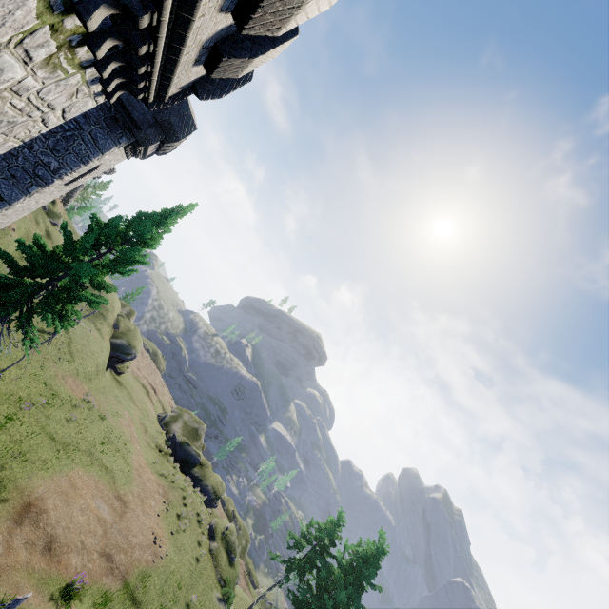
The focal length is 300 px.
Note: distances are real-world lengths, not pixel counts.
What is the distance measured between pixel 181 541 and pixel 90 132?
3069cm

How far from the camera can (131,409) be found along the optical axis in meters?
40.4

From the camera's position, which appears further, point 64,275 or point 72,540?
point 72,540

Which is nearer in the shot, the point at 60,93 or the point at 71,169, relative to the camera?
the point at 60,93

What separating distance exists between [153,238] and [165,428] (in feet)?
131

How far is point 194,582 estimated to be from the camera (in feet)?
77.6

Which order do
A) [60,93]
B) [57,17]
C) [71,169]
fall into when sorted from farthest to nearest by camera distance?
[71,169], [60,93], [57,17]

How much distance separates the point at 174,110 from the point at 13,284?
442 inches

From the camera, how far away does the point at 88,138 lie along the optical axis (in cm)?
1527

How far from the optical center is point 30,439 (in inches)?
738

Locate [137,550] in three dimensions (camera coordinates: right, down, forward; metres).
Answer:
(-11.45, 16.86, 20.88)

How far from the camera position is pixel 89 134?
15.3m

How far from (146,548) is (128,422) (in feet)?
56.9

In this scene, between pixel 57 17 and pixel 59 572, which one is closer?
pixel 57 17

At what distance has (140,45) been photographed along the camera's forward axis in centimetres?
457

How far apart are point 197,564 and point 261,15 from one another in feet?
113

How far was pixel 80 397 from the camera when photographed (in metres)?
28.9

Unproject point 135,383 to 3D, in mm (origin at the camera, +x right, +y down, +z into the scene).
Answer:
(-30074, 13978, 54219)

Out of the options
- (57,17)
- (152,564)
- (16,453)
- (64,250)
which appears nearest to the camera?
(57,17)

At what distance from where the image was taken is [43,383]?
2375 cm

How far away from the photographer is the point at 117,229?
14766mm

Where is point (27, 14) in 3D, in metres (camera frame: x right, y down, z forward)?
(-2.95, -3.09, 3.24)

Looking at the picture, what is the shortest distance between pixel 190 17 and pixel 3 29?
6.84 feet
